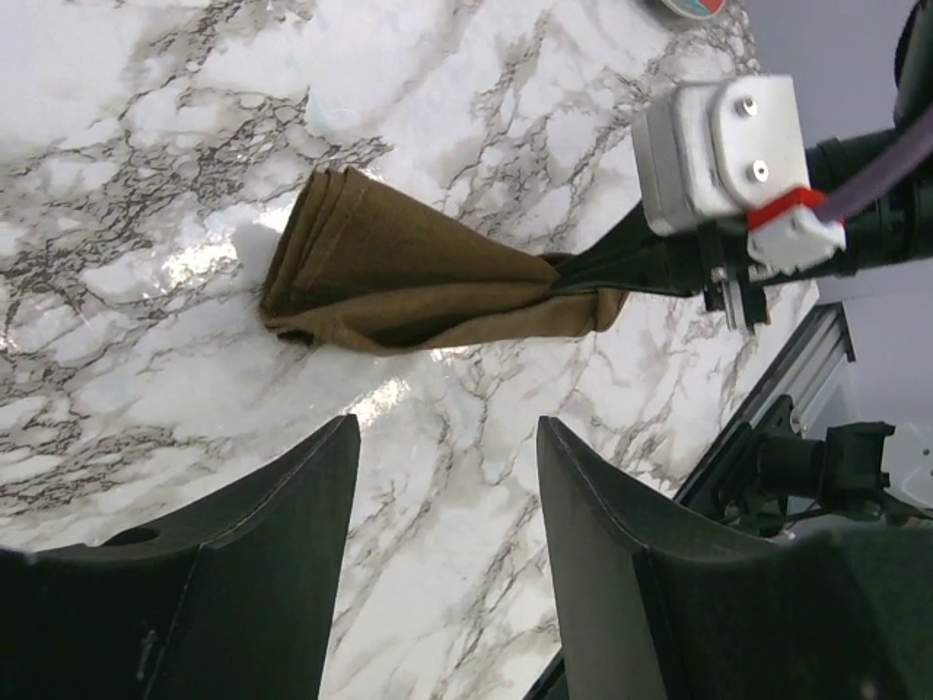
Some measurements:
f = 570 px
Estimate how far the cloth at 373,273 sits to the left or right of the gripper tips. Answer in cm. Count right as positive.
Answer:
-4.4
how far do I still have to push forward to be even with the cloth at 373,273
Answer in cm.
Answer:
14.3
